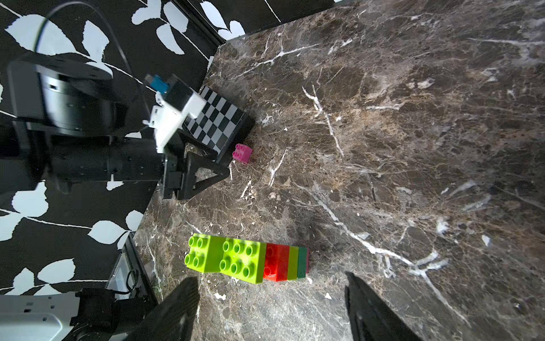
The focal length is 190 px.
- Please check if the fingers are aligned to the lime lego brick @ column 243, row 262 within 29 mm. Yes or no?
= No
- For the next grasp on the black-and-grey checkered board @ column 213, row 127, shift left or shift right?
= left
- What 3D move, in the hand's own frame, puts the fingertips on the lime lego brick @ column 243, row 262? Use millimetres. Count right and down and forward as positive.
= -26, 56, 60
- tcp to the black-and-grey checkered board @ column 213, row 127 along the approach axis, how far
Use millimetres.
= 418
